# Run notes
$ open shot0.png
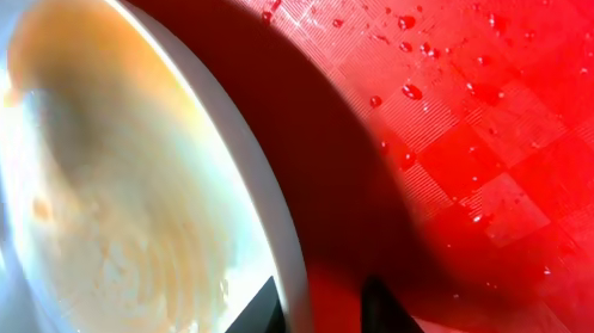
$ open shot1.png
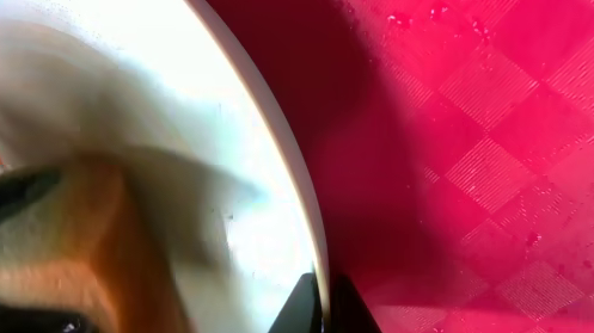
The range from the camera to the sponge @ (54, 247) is 3.9 inches.
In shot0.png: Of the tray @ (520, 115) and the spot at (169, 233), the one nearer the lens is the tray @ (520, 115).
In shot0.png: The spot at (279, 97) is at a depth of 3.6 inches.
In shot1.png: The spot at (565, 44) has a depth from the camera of 2.3 inches.
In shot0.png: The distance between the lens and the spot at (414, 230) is 3.3 inches.
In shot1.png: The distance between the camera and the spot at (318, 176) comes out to 3.5 inches.
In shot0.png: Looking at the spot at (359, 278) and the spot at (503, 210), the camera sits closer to the spot at (503, 210).
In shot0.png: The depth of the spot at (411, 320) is 2.7 inches.
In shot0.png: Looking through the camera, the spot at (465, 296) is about 3.3 inches away.
